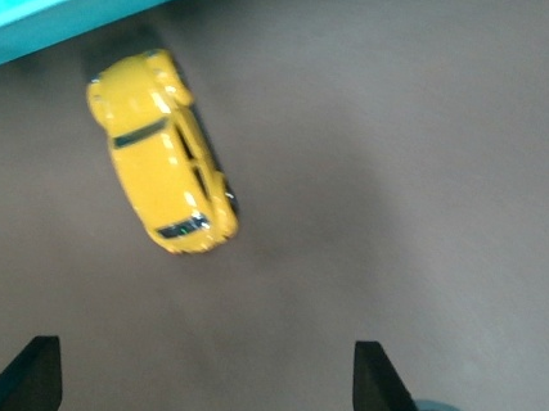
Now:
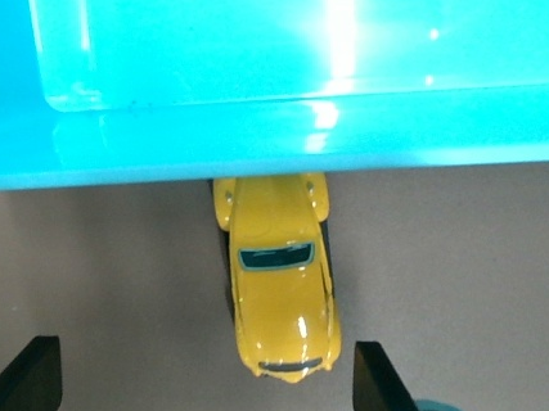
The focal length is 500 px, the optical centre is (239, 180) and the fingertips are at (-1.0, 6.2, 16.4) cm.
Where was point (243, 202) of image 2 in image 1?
[109, 98]
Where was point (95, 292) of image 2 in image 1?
[33, 218]
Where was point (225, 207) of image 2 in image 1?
[98, 108]
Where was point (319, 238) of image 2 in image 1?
[174, 112]
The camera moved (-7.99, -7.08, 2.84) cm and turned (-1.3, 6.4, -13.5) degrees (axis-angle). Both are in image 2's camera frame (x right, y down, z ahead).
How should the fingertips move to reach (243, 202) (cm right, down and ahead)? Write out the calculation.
Match in image 1: (109, 98)
Lens distortion: small
Corrected for the turn = (109, 98) rotated by (1.3, -6.4, 13.5) degrees = (72, 47)
Disparity in x = 72 − 243 = -171 px
Pixels from centre = 72 − 239 = -167 px
Depth = (focal length × move right − pixels from centre × move ahead) / disparity = (500 × (-7.99) − (-167) × 2.84) / (-171) = (-3995 − (-474.28)) / (-171) = -3520.72 / (-171) = 20.6 cm
Right of the camera = (x − centre x) × depth / focal length = (243 − 239) × 20.6 / 500 = 0.2 cm
Down from the camera = (y − centre y) × depth / focal length = (202 − 180) × 20.6 / 500 = 0.9 cm
Offset = (right, down, depth) − fingertips = (0.2, 0.9, 20.6) − (-1.0, 6.2, 16.4) = (1.2, -5.3, 4.2) cm
Would the fingertips close on that exact spot? no
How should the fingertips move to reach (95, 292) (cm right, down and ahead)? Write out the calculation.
Match in image 1: (33, 218)
Lens distortion: small
Corrected for the turn = (33, 218) rotated by (1.3, -6.4, 13.5) degrees = (-37, 150)
Disparity in y = 150 − 292 = -142 px
Pixels from centre = 150 − 180 = -30 px
Depth = (focal length × move down − pixels from centre × move ahead) / disparity = (500 × (-7.08) − (-30) × 2.84) / (-142) = (-3540 − (-85.2)) / (-142) = -3454.8 / (-142) = 24.3 cm
Right of the camera = (x − centre x) × depth / focal length = (95 − 239) × 24.3 / 500 = -7.0 cm
Down from the camera = (y − centre y) × depth / focal length = (292 − 180) × 24.3 / 500 = 5.4 cm
Offset = (right, down, depth) − fingertips = (-7.0, 5.4, 24.3) − (-1.0, 6.2, 16.4) = (-6.0, -0.8, 7.9) cm
Would the fingertips close on that exact spot? no
